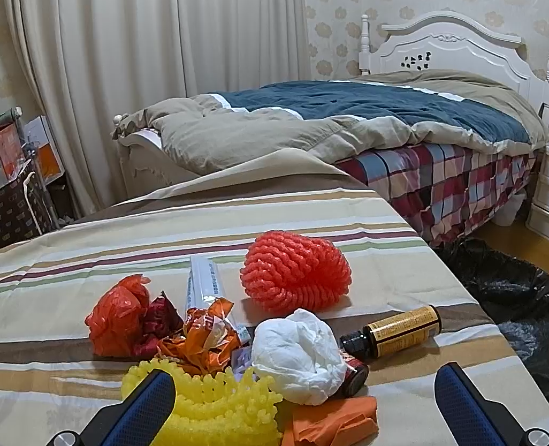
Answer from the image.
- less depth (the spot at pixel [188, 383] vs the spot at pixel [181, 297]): The spot at pixel [188, 383].
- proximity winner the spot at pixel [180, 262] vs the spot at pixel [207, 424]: The spot at pixel [207, 424].
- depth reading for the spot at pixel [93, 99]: 1640 millimetres.
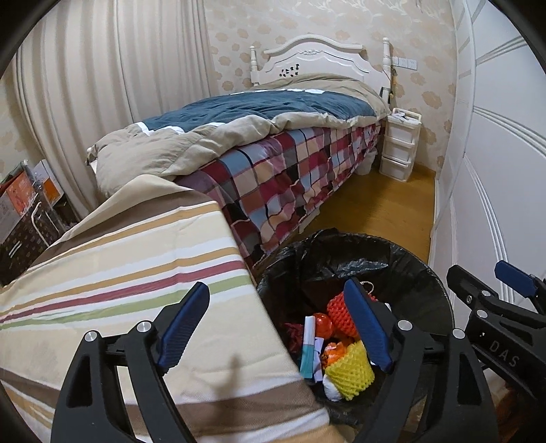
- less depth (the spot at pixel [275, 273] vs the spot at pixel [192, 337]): The spot at pixel [192, 337].
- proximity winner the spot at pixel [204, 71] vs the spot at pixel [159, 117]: The spot at pixel [159, 117].
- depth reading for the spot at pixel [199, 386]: 110 millimetres.
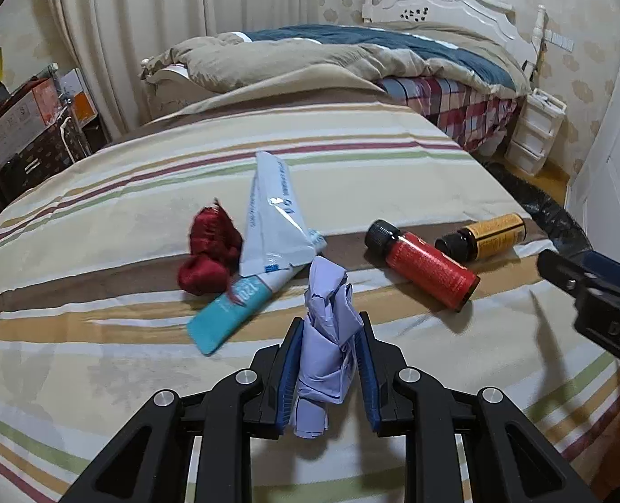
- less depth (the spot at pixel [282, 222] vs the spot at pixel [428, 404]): The spot at pixel [428, 404].
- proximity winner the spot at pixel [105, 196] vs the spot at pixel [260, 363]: The spot at pixel [260, 363].
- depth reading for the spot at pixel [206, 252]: 149 millimetres.
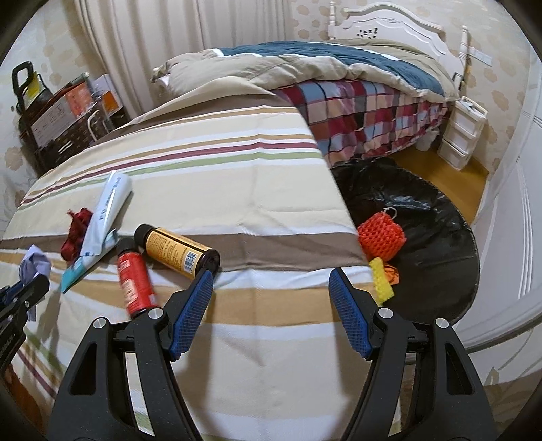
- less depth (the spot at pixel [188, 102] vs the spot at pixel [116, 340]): The spot at pixel [116, 340].
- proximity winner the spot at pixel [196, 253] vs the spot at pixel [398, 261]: The spot at pixel [196, 253].
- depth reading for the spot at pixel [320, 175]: 185 millimetres.
